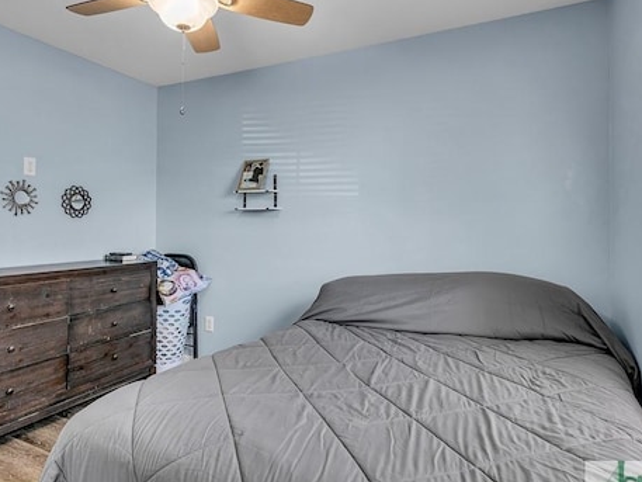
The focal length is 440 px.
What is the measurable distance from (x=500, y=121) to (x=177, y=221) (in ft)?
8.25

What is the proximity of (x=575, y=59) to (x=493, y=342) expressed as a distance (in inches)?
63.4

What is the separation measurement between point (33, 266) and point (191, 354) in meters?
1.42

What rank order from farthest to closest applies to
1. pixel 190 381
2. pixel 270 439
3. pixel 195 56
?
pixel 195 56, pixel 190 381, pixel 270 439

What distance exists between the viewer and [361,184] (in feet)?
9.75

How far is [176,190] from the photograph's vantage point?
11.8ft

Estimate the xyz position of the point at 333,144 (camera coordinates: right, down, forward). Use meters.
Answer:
(0.08, -0.68, 3.04)

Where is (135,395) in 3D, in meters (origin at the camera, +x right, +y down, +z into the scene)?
(-0.59, 0.49, 1.35)

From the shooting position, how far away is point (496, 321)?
230cm

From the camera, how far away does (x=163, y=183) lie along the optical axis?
3654 mm

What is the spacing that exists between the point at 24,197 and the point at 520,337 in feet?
9.82

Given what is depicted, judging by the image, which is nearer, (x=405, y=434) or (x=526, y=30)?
(x=405, y=434)

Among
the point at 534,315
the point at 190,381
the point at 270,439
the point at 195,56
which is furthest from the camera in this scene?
the point at 195,56

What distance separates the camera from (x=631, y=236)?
6.62ft

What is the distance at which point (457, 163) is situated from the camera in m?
2.74

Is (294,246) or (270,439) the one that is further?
(294,246)

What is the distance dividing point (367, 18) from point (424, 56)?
50 centimetres

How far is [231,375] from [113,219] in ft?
7.48

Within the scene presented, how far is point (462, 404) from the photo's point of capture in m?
1.39

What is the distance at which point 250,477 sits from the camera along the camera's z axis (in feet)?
3.26

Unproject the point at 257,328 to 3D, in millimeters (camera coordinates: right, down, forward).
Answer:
(-492, 658, 3316)

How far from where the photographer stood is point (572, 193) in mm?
2521

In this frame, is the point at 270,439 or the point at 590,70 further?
the point at 590,70
